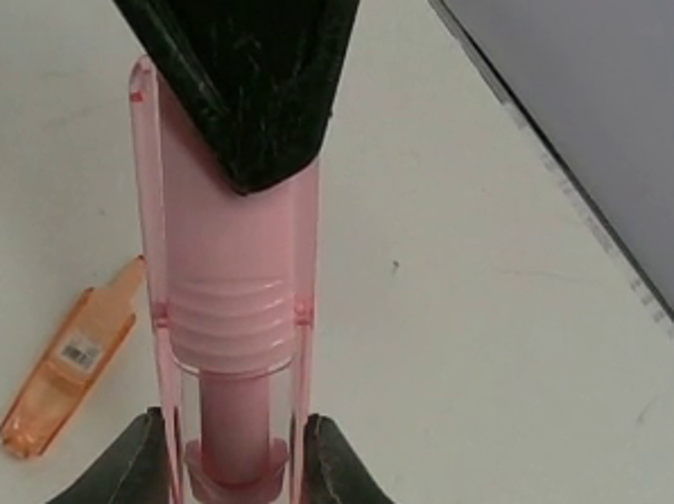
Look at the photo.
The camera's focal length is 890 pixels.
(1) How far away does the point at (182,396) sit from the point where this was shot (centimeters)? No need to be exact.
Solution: 13 cm.
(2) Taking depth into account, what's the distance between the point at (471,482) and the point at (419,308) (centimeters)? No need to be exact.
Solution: 10 cm.
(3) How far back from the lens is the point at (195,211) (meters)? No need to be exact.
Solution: 0.13 m.
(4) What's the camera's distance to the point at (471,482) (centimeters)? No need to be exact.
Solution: 44 cm.
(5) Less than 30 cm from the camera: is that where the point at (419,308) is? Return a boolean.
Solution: False
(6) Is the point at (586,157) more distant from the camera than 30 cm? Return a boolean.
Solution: True
